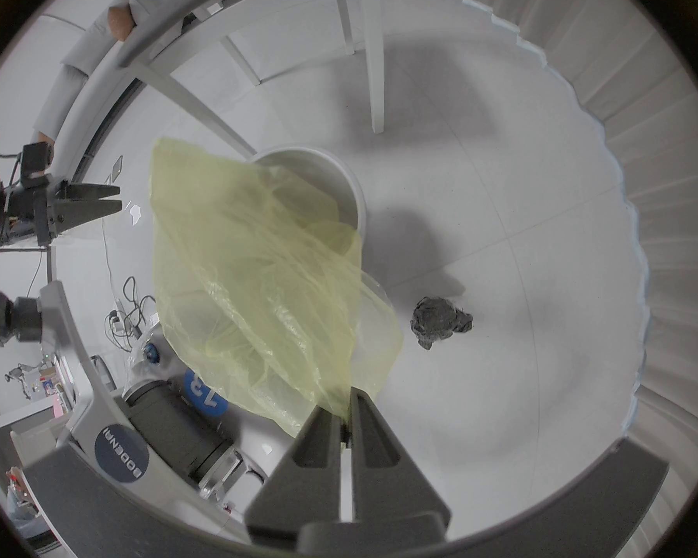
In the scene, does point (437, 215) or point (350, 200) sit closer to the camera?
point (350, 200)

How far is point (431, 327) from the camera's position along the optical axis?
0.321m

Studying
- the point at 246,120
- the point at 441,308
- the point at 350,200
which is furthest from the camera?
the point at 246,120

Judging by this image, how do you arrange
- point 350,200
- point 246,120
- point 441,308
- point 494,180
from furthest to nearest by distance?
point 246,120 → point 494,180 → point 441,308 → point 350,200

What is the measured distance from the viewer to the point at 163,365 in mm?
271

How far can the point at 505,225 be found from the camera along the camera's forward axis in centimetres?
42.3

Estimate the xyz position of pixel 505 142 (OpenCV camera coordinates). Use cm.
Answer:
(43.1, -37.7, 40.8)

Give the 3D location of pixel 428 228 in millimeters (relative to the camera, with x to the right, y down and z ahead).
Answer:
(186, -119, 452)

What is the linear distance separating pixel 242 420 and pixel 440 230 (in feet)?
1.812

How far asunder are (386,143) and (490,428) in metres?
0.855

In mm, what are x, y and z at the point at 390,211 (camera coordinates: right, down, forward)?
(97, -160, 462)

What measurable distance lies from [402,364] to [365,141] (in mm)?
572

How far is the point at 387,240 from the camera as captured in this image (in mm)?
466

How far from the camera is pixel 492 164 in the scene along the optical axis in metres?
0.419

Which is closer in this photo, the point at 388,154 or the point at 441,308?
the point at 441,308

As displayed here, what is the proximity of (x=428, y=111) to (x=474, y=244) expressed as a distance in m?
0.379

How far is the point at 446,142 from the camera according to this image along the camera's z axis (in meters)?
0.434

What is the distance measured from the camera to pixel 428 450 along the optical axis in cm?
46.7

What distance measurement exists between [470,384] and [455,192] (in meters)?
0.492

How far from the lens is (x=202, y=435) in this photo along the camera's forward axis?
0.225m

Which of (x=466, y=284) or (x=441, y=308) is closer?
(x=441, y=308)

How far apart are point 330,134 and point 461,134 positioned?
1.145 ft

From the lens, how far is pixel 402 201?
45.7cm
